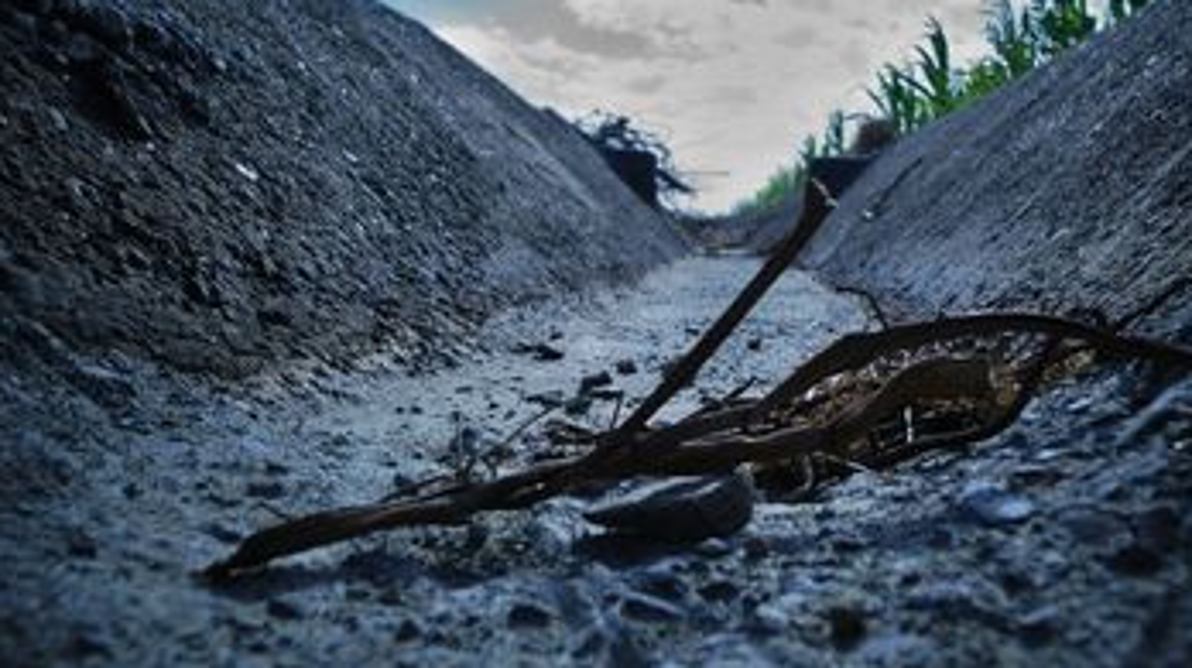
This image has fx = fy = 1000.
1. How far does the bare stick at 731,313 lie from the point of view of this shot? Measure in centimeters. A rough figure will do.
Estimated at 26cm.
